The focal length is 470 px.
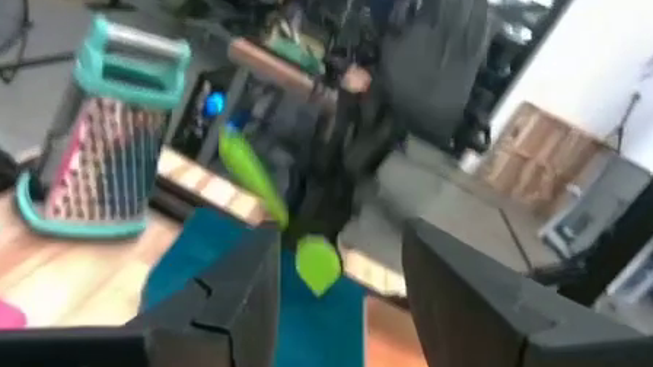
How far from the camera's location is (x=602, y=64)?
4.194 metres

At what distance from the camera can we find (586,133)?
4.378m

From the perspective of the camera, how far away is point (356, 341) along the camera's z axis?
22.66 inches

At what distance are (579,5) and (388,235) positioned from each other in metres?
2.881

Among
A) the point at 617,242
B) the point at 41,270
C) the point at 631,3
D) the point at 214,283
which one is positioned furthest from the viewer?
the point at 631,3

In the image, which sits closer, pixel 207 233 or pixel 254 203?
pixel 207 233

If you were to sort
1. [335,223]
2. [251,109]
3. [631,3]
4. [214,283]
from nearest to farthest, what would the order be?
[214,283] → [335,223] → [251,109] → [631,3]

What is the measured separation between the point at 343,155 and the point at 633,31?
4.647 metres

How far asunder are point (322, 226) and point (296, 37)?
1851 mm

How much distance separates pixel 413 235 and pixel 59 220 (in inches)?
21.40

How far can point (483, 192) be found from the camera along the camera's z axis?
4.606m

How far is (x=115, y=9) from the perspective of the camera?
13.396ft

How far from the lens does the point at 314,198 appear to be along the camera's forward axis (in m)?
0.411

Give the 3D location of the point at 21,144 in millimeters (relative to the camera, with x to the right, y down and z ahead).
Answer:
(-1329, -167, 1971)

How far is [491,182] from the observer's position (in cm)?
476.8

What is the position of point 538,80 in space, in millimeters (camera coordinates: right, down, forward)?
(1946, -948, 4384)

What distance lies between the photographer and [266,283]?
8.2cm

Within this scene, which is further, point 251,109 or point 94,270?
point 251,109

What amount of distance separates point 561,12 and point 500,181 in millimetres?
1645

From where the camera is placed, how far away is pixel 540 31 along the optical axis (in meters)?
4.383

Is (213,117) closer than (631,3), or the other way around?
(213,117)

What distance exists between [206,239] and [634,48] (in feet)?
15.044

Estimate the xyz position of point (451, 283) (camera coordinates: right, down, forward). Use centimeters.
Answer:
(2.1, 1.7, 8.1)
